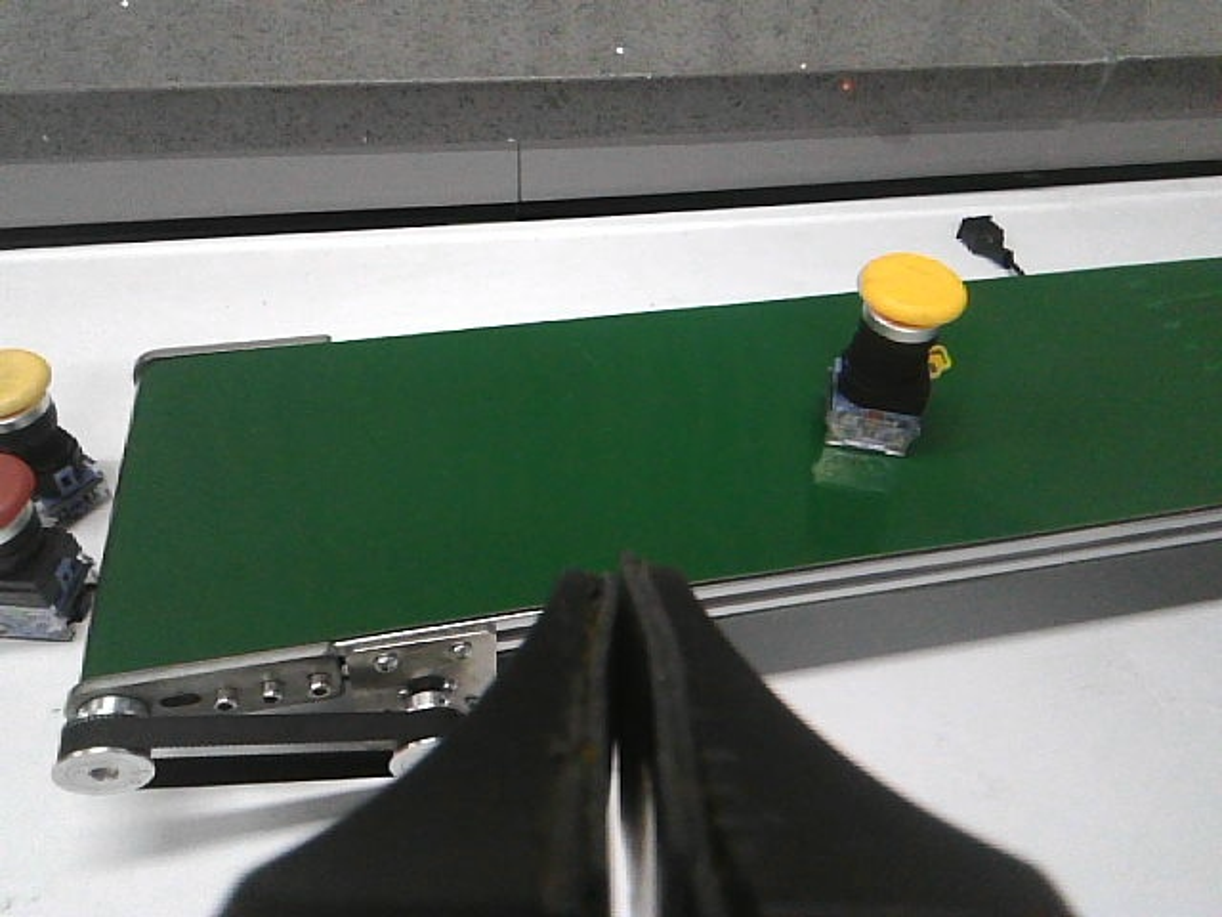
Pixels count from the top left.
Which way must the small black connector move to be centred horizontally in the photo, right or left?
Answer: Left
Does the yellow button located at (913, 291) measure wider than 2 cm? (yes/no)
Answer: Yes
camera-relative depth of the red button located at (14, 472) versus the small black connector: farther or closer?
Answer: Closer
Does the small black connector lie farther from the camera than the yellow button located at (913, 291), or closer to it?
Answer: Farther
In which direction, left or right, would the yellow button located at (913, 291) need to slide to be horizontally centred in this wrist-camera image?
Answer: Left
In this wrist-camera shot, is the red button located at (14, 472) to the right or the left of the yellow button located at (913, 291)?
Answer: Left
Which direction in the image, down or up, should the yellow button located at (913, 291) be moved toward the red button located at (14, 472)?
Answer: Down
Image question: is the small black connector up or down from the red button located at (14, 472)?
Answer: Up
